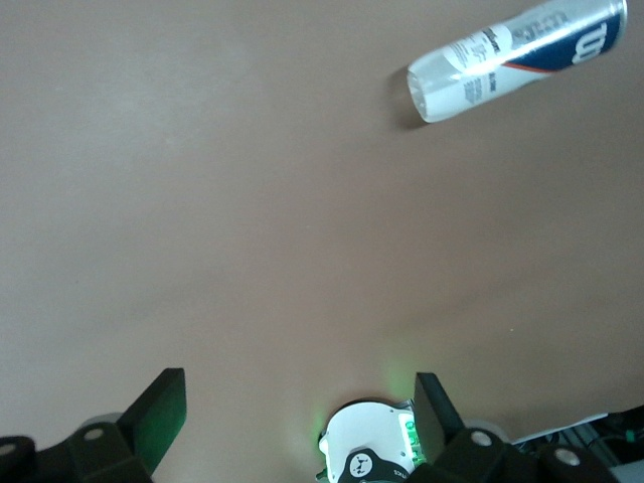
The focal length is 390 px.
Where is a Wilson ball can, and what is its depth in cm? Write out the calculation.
Pixel: (513, 61)
Edges: (506, 20), (532, 82)
Apparent size = sqrt((532 - 506)**2 + (82 - 20)**2) = 67 px
Actual size ~ 7.1 cm
Distance from the camera = focal length * actual size / apparent size = 390 * 7.1 / 67 = 41.3 cm
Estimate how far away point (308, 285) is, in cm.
59.8
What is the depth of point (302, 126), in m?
0.499
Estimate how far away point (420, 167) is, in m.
0.528
